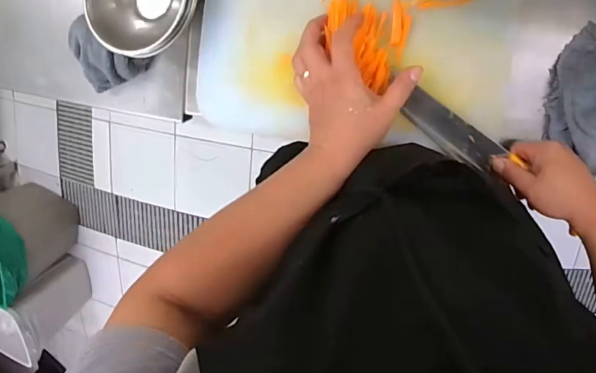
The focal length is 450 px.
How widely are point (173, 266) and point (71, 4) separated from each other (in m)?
0.485

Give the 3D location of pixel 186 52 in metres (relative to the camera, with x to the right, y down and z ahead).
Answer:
(-0.162, -0.185, 0.608)

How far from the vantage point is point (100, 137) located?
1.682m

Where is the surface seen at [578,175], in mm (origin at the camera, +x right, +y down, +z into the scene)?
(310, 0, 436)

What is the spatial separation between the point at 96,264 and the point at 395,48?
1.821 meters

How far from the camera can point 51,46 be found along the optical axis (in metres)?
0.669

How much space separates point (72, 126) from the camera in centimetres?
168.3

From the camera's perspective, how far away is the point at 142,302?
385 millimetres

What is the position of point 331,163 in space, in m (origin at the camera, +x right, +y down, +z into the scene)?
(0.036, -0.024, 0.482)

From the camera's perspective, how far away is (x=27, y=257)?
1.493 meters

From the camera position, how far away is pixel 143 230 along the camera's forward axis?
1.791 m

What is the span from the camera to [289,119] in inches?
22.75

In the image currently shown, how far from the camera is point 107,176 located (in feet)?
5.641

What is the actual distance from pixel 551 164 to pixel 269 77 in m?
0.358

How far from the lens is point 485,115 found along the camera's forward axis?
1.676ft
